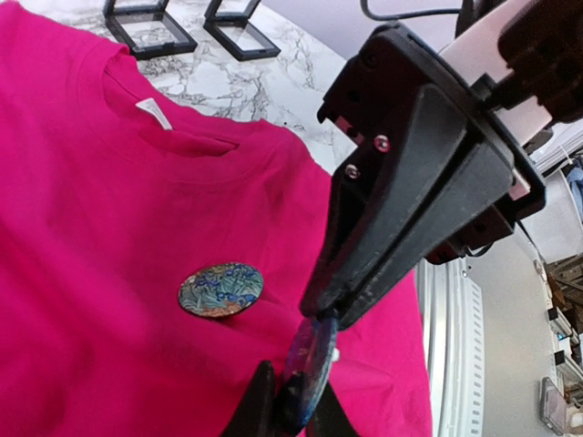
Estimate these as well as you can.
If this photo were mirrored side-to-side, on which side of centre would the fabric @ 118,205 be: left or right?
right
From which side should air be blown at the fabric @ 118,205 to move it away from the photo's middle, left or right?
right
